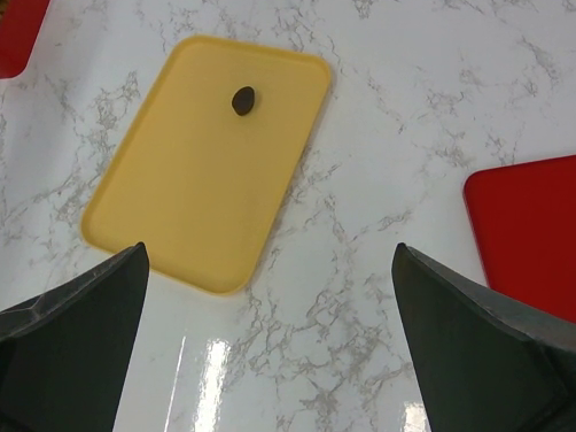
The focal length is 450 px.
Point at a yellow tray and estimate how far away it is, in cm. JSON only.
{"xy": [197, 177], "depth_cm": 52.1}
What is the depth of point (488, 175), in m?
0.45
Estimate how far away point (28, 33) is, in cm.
65.9
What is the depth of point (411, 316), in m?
0.13
